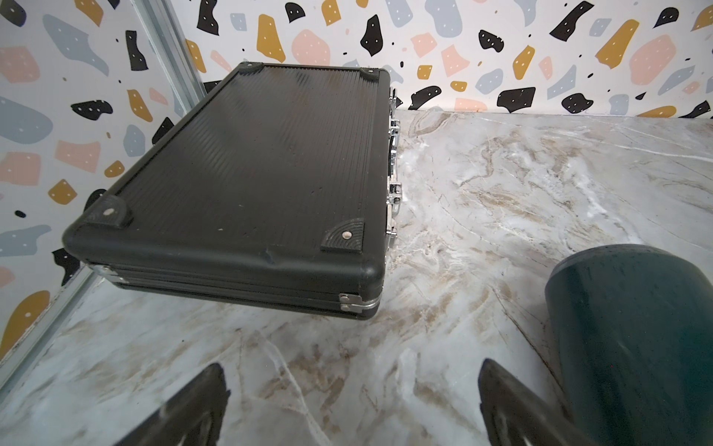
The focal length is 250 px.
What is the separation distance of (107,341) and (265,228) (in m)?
0.141

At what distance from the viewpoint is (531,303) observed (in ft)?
0.643

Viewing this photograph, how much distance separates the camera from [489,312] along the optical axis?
0.191 m

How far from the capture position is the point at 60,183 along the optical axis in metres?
0.258

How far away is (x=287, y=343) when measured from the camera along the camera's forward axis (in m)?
0.175

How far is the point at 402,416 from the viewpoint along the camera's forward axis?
0.151 metres

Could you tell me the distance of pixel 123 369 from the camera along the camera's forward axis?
0.166 metres

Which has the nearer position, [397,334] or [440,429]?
[440,429]

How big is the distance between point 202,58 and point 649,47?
2.075ft

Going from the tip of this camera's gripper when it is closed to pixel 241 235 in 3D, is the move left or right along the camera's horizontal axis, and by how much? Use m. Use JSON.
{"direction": "left", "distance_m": 0.069}

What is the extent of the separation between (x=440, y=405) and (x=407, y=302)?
65mm

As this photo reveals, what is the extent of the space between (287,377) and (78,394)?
0.430ft

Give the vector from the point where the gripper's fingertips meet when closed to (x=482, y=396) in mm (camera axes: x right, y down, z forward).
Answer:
(46, 5, -6)

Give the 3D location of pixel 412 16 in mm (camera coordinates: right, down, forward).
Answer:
(79, -267, 331)

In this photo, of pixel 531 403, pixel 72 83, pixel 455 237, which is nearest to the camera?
pixel 531 403

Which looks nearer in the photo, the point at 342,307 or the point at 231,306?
the point at 342,307

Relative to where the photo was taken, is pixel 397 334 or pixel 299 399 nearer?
pixel 299 399

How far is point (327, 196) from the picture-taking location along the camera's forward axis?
177mm

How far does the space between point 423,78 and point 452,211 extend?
23.7cm

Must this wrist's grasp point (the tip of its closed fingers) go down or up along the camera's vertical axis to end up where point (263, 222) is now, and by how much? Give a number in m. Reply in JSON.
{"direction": "up", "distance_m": 0.056}

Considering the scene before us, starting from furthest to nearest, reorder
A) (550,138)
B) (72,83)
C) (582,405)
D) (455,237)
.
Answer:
(550,138), (72,83), (455,237), (582,405)

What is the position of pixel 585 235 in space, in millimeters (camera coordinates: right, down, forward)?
(223, 3, 238)

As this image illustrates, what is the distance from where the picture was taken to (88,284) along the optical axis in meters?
0.204

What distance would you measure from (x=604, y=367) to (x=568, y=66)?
0.427 meters

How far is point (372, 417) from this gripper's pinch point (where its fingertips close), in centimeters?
7.9

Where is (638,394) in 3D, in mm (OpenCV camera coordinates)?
(123, 65, 107)

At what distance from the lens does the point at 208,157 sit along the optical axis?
0.670ft
